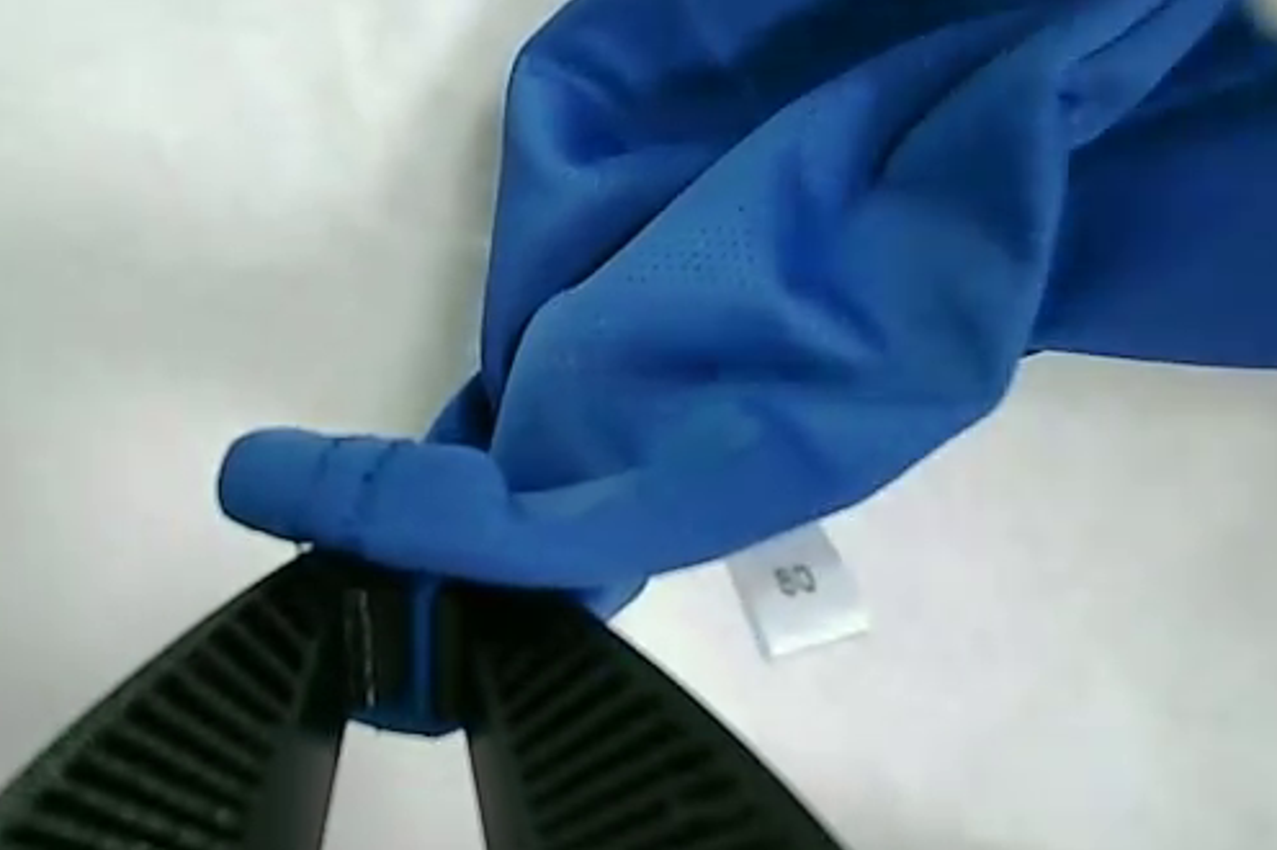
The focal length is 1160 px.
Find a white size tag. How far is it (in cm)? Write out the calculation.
Pixel: (794, 583)
Endpoints: (747, 612), (851, 573)
Span in the image = sqrt((851 - 747)^2 + (612 - 573)^2) = 111 px
True span ≈ 1.9 cm
Distance from the camera = focal length * true span / span in the image = 1160 * 1.9 / 111 = 19.9 cm
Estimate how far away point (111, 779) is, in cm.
9.1
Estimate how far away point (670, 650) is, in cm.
21.1
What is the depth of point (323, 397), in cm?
20.4
